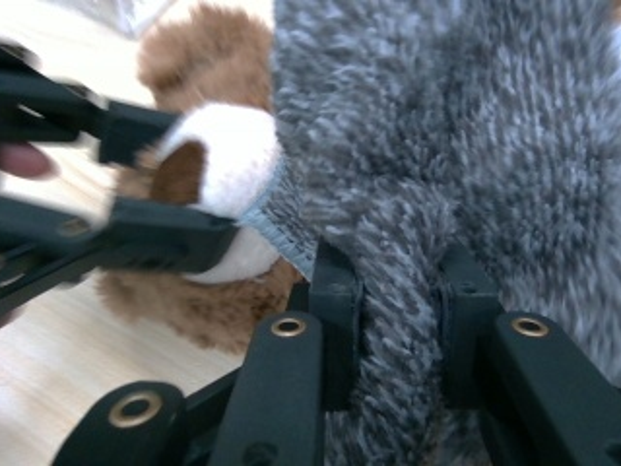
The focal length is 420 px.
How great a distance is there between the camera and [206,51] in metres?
0.203

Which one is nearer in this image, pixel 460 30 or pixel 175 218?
pixel 460 30

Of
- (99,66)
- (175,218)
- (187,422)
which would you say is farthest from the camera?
(99,66)

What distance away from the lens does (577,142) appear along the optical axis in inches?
3.11

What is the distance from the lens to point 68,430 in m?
0.212

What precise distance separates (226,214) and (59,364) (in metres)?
0.150

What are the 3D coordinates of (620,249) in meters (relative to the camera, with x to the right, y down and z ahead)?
(0.064, 0.003, 0.081)

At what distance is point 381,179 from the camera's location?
0.080m

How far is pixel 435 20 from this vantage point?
7.2 cm

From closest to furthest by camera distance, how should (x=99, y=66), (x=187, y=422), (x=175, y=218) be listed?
1. (x=187, y=422)
2. (x=175, y=218)
3. (x=99, y=66)

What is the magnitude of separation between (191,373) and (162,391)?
167 millimetres

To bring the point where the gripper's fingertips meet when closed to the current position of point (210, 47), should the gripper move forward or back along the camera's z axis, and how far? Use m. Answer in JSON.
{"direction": "forward", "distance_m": 0.091}

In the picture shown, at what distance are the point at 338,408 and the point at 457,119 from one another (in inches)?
2.37

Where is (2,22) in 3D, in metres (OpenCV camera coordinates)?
(-0.234, -0.162, 0.345)

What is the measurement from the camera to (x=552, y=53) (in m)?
0.076

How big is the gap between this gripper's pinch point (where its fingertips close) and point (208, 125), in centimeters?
7.9

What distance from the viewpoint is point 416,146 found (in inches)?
3.11

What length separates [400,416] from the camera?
7.3 centimetres

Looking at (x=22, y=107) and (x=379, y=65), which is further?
(x=22, y=107)

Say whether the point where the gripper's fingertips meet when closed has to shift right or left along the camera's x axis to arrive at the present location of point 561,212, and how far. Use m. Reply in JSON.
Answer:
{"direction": "right", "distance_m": 0.033}

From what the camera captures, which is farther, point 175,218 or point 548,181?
point 175,218

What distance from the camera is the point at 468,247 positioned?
0.305ft

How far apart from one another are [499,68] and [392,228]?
38 millimetres

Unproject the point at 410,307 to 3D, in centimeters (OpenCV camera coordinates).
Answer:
(1.8, 1.3, 7.4)

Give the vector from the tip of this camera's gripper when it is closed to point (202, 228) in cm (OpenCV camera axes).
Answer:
(-5.1, -0.8, 2.1)

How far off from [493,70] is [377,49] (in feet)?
0.080

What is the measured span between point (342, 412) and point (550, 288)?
0.165 feet
